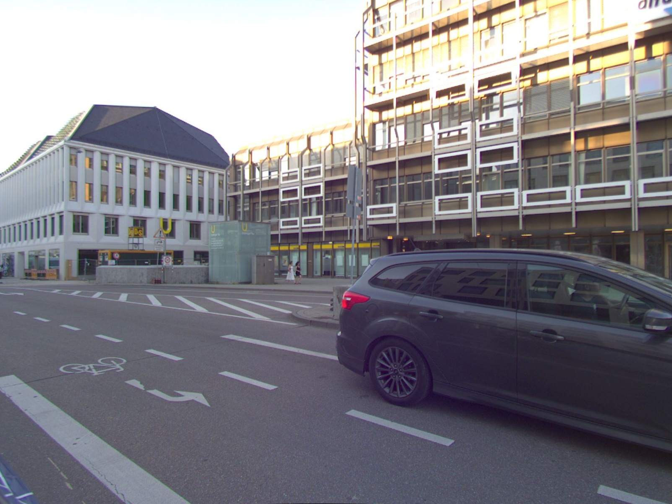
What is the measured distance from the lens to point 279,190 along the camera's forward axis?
122 feet

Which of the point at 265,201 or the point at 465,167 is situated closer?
the point at 465,167

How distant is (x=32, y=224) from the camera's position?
4765cm

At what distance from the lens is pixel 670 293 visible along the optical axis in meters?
2.86

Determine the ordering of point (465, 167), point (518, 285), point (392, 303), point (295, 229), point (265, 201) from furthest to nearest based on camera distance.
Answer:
1. point (265, 201)
2. point (295, 229)
3. point (465, 167)
4. point (392, 303)
5. point (518, 285)

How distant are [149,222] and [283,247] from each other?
16.5 meters

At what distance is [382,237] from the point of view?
2937cm

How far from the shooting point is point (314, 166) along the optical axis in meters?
36.4

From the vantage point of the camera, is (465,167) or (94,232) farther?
(94,232)

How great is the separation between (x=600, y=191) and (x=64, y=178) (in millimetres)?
43657

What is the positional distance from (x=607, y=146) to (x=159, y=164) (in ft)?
139

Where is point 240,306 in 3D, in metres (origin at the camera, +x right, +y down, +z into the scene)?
(-2.92, 1.63, 12.72)

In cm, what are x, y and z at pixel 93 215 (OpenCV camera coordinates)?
(-2447, -361, 4156)

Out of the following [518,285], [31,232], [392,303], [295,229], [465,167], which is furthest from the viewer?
[31,232]

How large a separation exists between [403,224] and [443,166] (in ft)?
14.4

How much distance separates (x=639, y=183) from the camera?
20.7 metres

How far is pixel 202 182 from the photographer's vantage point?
51.4 metres

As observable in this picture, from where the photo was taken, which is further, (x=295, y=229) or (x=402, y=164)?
(x=295, y=229)

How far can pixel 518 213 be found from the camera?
76.2 ft

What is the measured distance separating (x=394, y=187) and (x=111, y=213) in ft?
97.4

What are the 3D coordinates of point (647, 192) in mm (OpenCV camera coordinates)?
(14956, -2773, 20648)

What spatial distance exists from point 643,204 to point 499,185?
29.2 feet

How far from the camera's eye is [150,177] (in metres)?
46.3
